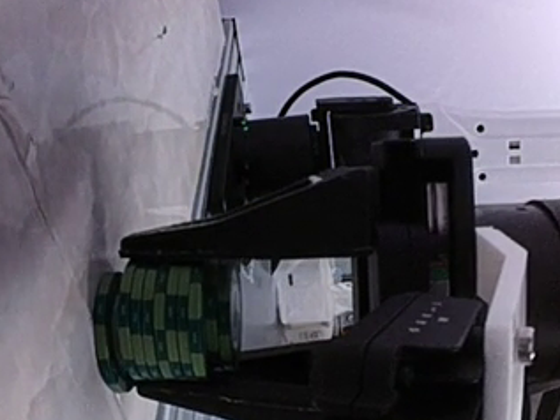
Operator: What is the distance between the camera and point x=283, y=316, in m? Answer in JSON.
Robot: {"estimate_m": 0.88}
Operator: How much farther away does point x=43, y=149 sit than point x=435, y=360, in m? Answer in JSON.
Robot: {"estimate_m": 0.06}
Operator: Compute the depth of point x=140, y=138 in camera coordinates. (Unit: m) Answer in JSON.
Robot: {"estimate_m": 0.25}
Operator: depth check: point x=101, y=247 beyond point x=18, y=13? Answer in JSON.
Robot: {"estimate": true}
Operator: Quick one: depth of point x=198, y=382, in m? Answer in JSON.
Robot: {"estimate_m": 0.18}
Operator: Straight-line distance, point x=43, y=149 to point x=435, y=360, in m? Answer in JSON.
Robot: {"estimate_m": 0.11}
